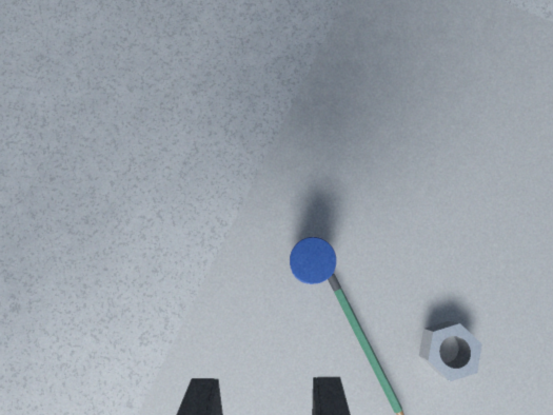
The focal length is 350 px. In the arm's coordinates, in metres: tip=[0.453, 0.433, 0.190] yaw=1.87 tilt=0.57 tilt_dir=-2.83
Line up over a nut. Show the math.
Nut: at (463, 356)
Where the gripper would land: (280, 339)
Gap right in the image ≈ 0.147 m
Gap up in the image ≈ -0.013 m
Image right, in the arm's axes = (cos(yaw), sin(yaw)) = (cos(1.87), sin(1.87)) = (-0.295, 0.956)
Image up, in the arm's axes = (-sin(yaw), cos(yaw)) = (-0.956, -0.295)
Move = gap right * image right + gap up * image up = 0.147 * (-0.295, 0.956) + (-0.013) * (-0.956, -0.295) = (-0.031, 0.144) m
Target = tip + move = (0.453, 0.433) + (-0.031, 0.144) = (0.422, 0.577) m
Distance to move = sqrt((-0.031)^2 + 0.144^2) = 0.147 m
Already lined up (within 0.02 m)? 0.147 >= 0.02, so no
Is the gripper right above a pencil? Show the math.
Pencil: at (368, 349)
Where the gripper would land: (280, 339)
Gap right in the image ≈ 0.071 m
Gap up in the image ≈ -0.007 m
Image right, in the arm's axes = (cos(yaw), sin(yaw)) = (cos(1.87), sin(1.87)) = (-0.295, 0.956)
Image up, in the arm's axes = (-sin(yaw), cos(yaw)) = (-0.956, -0.295)
Move = gap right * image right + gap up * image up = 0.071 * (-0.295, 0.956) + (-0.007) * (-0.956, -0.295) = (-0.014, 0.070) m
Target = tip + move = (0.453, 0.433) + (-0.014, 0.070) = (0.439, 0.503) m
Distance to move = sqrt((-0.014)^2 + 0.070^2) = 0.071 m
Lined up (within 0.02 m)? 0.071 >= 0.02, so no
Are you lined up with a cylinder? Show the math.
Cylinder: at (313, 260)
Where the gripper would land: (280, 339)
Gap right in the image ≈ 0.025 m
Gap up in the image ≈ 0.062 m
Image right, in the arm's axes = (cos(yaw), sin(yaw)) = (cos(1.87), sin(1.87)) = (-0.295, 0.956)
Image up, in the arm's axes = (-sin(yaw), cos(yaw)) = (-0.956, -0.295)
Move = gap right * image right + gap up * image up = 0.025 * (-0.295, 0.956) + 0.062 * (-0.956, -0.295) = (-0.067, 0.006) m
Target = tip + move = (0.453, 0.433) + (-0.067, 0.006) = (0.386, 0.439) m
Distance to move = sqrt((-0.067)^2 + 0.006^2) = 0.067 m
Lined up (within 0.02 m)? 0.067 >= 0.02, so no
